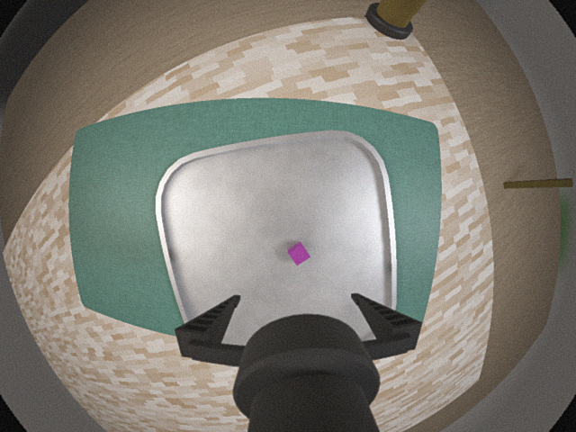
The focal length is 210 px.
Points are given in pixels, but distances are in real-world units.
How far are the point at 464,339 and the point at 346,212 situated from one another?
16.56 inches

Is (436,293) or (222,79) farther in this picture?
(436,293)

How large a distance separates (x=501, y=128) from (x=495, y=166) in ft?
1.727

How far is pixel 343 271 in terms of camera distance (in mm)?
259

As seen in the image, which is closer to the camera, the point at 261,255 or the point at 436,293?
the point at 261,255

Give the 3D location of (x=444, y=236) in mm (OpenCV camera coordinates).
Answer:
(247, 32, 269)

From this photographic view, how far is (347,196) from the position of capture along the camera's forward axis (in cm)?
25.4

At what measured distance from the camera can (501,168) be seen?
1.241m

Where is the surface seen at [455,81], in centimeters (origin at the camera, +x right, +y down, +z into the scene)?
(149.9, -120.2, 117.7)

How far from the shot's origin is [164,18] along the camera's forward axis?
104.8 cm

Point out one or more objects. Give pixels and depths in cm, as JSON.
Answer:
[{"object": "tray", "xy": [268, 212], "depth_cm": 25.1}, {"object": "block", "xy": [298, 253], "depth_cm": 23.6}]

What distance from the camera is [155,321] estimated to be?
0.846 ft

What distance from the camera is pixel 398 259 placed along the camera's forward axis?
265 millimetres

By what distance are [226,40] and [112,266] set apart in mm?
1599

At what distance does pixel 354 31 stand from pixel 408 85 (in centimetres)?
12.7

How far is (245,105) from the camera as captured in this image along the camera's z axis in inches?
9.64

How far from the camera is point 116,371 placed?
0.265 meters
